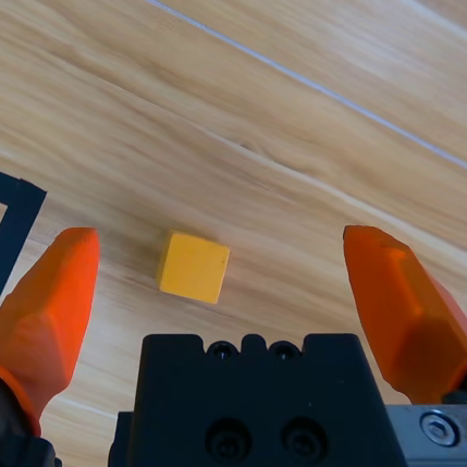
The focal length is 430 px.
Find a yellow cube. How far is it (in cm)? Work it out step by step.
Position in the image: (192, 266)
Opposite edges: (160, 259), (223, 274)
Size in the image = sqrt((223 - 160)^2 + (274 - 259)^2) = 65 px
Actual size ≈ 4.2 cm
Distance = focal length * actual size / size in the image = 430 * 4.2 / 65 = 27.8 cm
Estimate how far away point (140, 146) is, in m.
0.304
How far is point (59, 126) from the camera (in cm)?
29.4
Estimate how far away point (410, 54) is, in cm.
33.8
